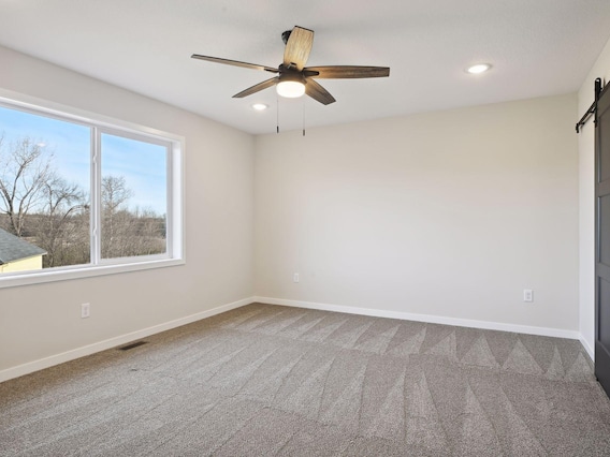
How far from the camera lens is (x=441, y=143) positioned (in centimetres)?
438

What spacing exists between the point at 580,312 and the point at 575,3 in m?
2.94

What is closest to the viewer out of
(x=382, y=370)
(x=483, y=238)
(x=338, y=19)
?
(x=338, y=19)

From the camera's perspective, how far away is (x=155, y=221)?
4.27m

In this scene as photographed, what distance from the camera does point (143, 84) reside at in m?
3.53

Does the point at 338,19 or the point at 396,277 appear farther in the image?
the point at 396,277

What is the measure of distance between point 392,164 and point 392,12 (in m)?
2.49

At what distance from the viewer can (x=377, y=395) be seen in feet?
8.37

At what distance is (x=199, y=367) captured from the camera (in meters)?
3.05

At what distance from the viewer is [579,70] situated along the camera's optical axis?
10.4 feet

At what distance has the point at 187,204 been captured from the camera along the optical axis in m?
4.46

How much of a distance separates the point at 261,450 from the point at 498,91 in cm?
389

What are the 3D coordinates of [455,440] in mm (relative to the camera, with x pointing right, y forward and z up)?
(847, 2010, -1190)

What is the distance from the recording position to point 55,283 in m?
3.12

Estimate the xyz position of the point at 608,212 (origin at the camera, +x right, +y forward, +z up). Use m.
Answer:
(2.15, 2.53, 0.11)

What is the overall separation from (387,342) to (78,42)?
375cm

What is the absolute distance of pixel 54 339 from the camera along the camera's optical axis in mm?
3101

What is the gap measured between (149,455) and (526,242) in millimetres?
4011

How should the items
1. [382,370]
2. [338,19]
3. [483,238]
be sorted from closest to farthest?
[338,19] < [382,370] < [483,238]

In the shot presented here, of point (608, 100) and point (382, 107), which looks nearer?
point (608, 100)

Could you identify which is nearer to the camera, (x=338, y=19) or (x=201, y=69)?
(x=338, y=19)

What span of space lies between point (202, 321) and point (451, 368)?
9.65 feet

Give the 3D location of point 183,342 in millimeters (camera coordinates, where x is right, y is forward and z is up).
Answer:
(-1245, 3680, -1169)
